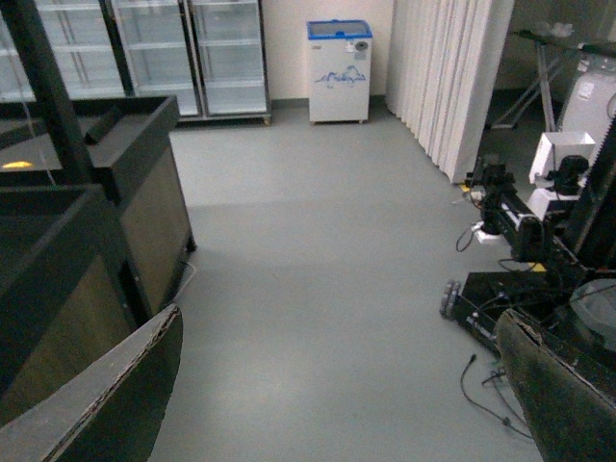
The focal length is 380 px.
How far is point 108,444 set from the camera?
2.73 inches

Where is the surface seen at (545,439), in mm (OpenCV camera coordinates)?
(52, 45, 83)

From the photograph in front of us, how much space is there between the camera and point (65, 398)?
6.7 centimetres

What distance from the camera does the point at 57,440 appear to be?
5.8 cm

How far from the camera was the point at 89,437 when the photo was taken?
0.064 metres

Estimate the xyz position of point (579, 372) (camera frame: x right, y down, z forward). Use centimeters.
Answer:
(5.3, 2.7, 7.4)

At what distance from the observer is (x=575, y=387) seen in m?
0.074

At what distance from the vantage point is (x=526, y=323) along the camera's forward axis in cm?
9.0

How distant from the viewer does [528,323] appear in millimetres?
91

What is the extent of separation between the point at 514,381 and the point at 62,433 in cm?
9.4

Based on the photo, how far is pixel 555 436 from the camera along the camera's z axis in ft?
0.263

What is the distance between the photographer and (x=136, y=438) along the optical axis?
0.078m

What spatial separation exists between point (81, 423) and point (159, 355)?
0.077 ft

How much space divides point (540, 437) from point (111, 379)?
0.091 m

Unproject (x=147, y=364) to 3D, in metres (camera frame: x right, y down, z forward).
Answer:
(-0.034, 0.027, 0.080)
